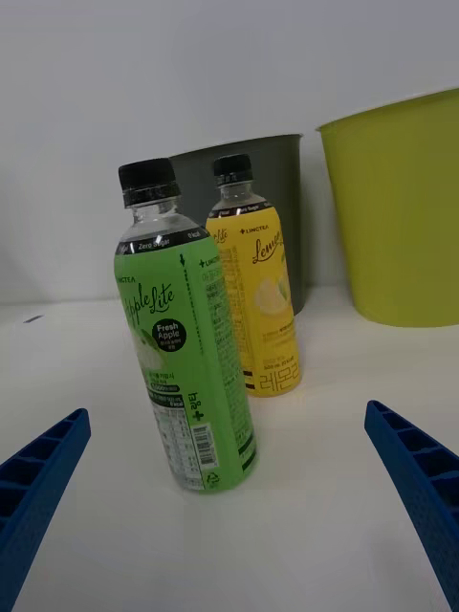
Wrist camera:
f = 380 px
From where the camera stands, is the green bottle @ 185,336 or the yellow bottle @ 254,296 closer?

the green bottle

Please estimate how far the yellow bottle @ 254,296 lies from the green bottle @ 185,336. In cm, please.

approx. 11.3 centimetres

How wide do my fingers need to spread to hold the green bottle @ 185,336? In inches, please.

approx. 2.3 inches

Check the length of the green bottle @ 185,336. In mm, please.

approx. 203 millimetres

